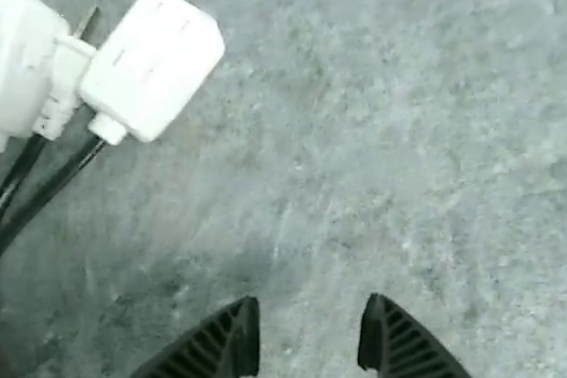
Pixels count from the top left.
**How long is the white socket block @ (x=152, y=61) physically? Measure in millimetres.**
48 millimetres

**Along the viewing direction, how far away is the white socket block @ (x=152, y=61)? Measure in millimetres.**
165 millimetres

